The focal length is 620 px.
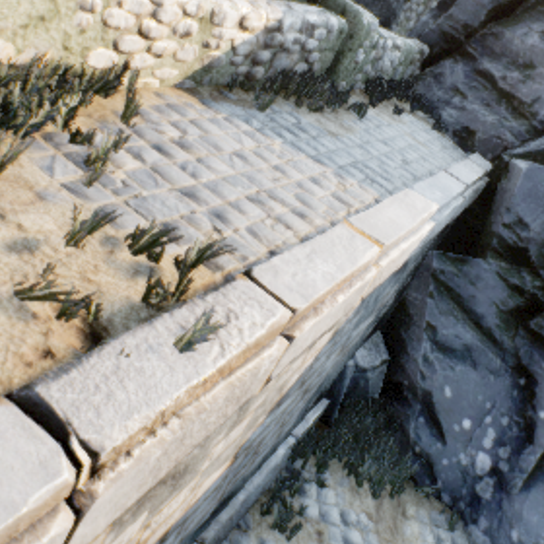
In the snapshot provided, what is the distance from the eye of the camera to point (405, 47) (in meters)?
10.1

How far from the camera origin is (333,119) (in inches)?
289

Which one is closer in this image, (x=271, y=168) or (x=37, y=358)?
(x=37, y=358)

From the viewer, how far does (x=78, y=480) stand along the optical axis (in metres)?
2.27

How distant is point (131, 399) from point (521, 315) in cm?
680

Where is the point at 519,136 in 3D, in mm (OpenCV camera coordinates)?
(3681, -1999, 8589)

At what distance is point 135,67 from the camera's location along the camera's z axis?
16.7 ft

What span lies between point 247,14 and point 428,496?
237 inches

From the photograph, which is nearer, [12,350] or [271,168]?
[12,350]

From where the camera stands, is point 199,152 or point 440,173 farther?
point 440,173

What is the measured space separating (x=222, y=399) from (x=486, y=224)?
21.1 ft

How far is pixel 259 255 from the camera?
3993 millimetres

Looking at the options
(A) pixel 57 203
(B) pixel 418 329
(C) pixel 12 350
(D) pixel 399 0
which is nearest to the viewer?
(C) pixel 12 350

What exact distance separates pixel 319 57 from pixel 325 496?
518cm

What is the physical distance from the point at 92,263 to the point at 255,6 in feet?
12.7

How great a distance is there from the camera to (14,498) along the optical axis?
2047mm

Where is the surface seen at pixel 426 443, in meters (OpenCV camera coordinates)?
(2.00, 2.12, 8.05)

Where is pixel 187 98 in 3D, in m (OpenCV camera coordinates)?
(-0.74, -1.60, 5.66)

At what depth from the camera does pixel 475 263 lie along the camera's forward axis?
26.3 ft

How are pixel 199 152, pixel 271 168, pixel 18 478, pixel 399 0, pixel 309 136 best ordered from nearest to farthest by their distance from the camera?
1. pixel 18 478
2. pixel 199 152
3. pixel 271 168
4. pixel 309 136
5. pixel 399 0

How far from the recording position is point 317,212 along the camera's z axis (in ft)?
16.1

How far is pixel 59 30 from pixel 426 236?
3673mm

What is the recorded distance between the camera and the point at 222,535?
6327 mm
